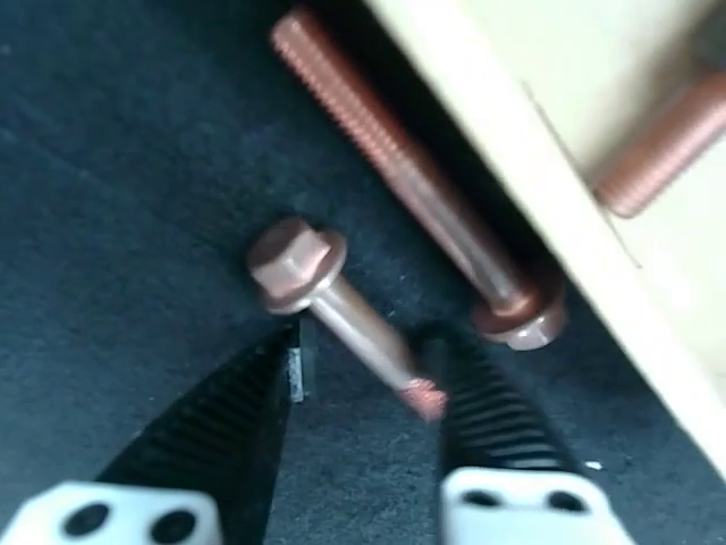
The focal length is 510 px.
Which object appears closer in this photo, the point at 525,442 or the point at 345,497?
the point at 525,442

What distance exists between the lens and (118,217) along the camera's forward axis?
105mm

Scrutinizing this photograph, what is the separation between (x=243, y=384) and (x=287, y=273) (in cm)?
2.2

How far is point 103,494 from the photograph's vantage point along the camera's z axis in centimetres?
7.2

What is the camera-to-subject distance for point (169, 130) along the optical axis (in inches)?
3.71

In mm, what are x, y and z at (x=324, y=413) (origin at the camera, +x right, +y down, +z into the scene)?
(-7, 38, 130)

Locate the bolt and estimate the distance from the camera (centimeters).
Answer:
(329, 298), 10.5 centimeters

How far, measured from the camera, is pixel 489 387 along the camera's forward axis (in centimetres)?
9.4

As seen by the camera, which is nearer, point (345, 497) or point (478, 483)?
point (478, 483)

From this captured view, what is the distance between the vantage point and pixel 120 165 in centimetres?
9.9

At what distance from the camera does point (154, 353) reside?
12.5 centimetres

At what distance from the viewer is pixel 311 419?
0.13 m

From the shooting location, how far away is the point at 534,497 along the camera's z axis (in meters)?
0.07

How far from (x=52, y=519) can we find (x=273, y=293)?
0.05m

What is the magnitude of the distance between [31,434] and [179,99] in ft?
0.37

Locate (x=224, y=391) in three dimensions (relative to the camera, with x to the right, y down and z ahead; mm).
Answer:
(-24, 23, 94)

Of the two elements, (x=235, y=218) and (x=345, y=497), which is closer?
(x=235, y=218)

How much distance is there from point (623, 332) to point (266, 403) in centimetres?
6.3
